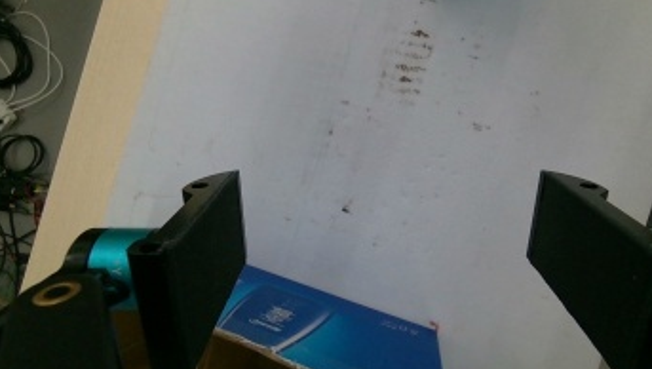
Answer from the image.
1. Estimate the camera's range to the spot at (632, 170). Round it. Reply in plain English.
The distance between the lens and the spot at (632, 170) is 34 centimeters.
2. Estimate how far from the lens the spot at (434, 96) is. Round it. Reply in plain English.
From where the picture was taken, the spot at (434, 96) is about 38 centimeters away.
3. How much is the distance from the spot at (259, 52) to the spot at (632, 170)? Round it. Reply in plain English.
In the real scene, the spot at (259, 52) and the spot at (632, 170) are separated by 36 centimeters, point to point.
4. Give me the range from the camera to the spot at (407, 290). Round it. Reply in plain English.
From where the picture was taken, the spot at (407, 290) is about 38 centimeters away.
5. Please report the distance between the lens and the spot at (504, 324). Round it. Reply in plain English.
From the lens, the spot at (504, 324) is about 36 centimeters away.
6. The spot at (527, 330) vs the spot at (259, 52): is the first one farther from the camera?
No.
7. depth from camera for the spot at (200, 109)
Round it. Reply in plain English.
The distance from the camera to the spot at (200, 109) is 43 centimeters.
